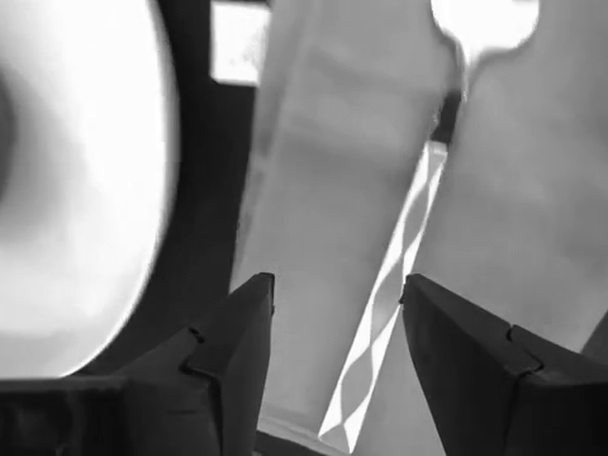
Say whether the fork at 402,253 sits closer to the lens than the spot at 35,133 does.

yes

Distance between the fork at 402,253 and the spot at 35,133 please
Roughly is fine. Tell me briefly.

Approximately 6 inches.

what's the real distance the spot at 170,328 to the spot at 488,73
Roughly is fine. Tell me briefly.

Somewhere around 6 inches.

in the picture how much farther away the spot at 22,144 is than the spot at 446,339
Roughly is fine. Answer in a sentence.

The spot at 22,144 is 4 inches farther back.

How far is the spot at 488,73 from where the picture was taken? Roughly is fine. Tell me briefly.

Close to 5 inches.

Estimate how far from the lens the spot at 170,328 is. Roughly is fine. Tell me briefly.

7 inches from the camera.

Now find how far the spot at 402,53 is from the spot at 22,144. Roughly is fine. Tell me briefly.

About 6 inches.

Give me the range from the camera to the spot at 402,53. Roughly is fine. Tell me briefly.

5 inches from the camera.

